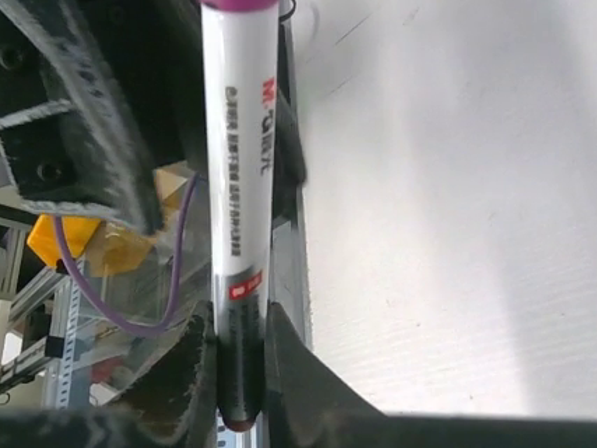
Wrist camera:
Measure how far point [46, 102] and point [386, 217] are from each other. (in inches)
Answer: 9.1 inches
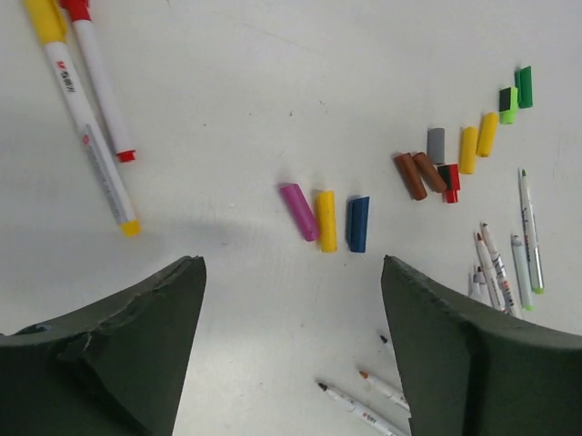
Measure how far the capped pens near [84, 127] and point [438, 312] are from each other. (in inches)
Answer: 7.2 inches
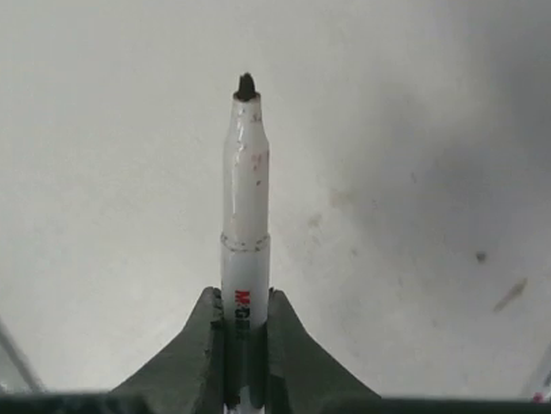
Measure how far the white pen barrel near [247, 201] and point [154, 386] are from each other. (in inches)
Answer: 1.5 inches
